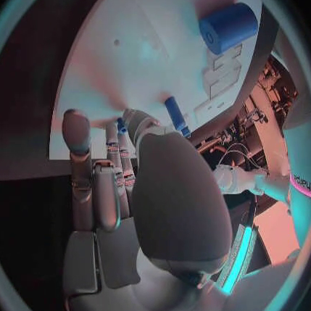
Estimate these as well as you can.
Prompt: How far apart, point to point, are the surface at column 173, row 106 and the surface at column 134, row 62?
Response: 7cm.

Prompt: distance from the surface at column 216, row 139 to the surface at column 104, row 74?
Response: 179cm.

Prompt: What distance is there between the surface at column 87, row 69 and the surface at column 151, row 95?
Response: 8cm.

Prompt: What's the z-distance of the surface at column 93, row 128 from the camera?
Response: 12cm.

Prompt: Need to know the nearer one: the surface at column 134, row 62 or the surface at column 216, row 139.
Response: The surface at column 134, row 62.

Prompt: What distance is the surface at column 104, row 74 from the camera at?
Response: 7cm.

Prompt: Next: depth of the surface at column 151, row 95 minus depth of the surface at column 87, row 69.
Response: 6cm.

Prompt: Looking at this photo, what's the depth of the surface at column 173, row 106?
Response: 13cm.

